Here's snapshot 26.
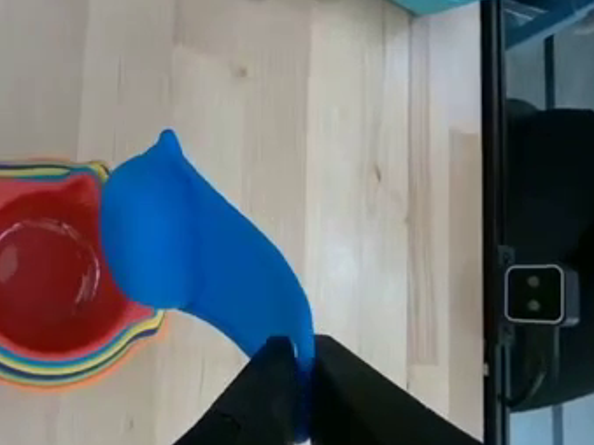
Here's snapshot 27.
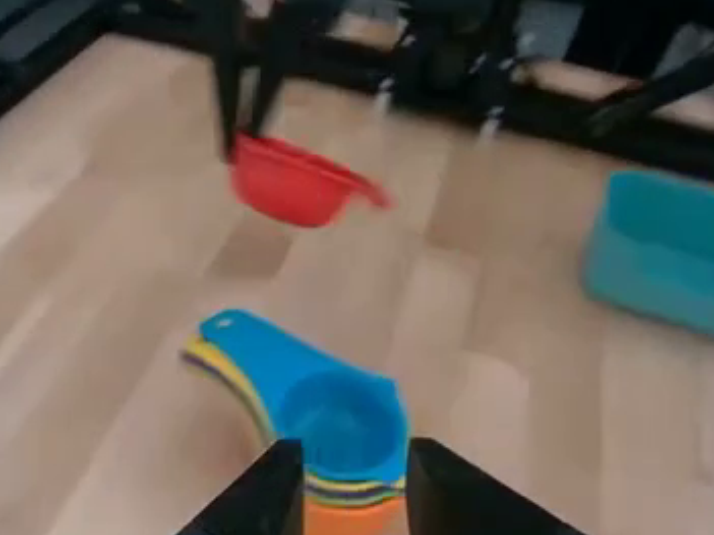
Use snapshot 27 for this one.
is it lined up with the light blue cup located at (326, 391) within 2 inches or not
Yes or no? No.
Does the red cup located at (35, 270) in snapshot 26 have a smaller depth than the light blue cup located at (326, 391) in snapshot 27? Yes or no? Yes.
